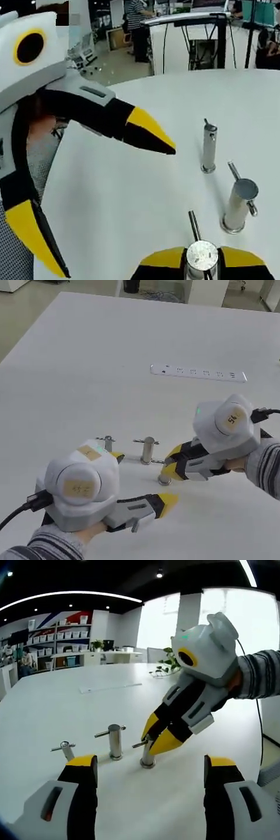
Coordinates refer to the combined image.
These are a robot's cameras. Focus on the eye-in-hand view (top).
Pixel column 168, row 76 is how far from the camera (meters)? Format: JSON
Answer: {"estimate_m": 0.47}
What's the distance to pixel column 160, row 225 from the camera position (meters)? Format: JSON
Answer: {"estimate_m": 0.17}
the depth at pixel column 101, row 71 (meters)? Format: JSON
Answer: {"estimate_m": 3.40}
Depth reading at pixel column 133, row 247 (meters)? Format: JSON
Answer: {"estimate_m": 0.16}
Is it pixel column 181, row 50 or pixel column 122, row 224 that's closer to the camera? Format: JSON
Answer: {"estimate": "pixel column 122, row 224"}
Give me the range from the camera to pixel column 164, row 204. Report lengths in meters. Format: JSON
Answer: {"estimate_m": 0.19}
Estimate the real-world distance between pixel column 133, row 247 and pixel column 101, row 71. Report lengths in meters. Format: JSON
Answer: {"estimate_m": 3.64}
